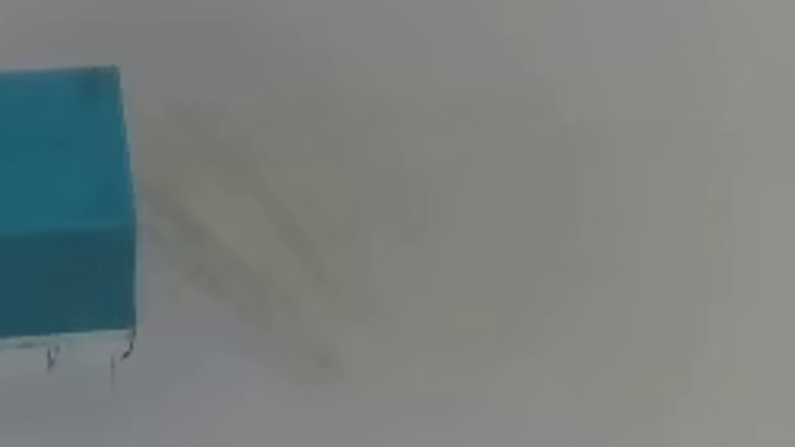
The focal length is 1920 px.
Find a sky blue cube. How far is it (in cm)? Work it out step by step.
Position in the image: (30, 150)
Opposite edges: (25, 74), (39, 333)
Size in pixels = √((39 − 25)² + (333 − 74)²) = 259 px
Physical size ≈ 5.2 cm
Distance = focal length × physical size / size in pixels = 1920 × 5.2 / 259 = 38.5 cm
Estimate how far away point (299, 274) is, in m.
0.40
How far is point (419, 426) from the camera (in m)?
0.39
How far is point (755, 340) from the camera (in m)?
0.40
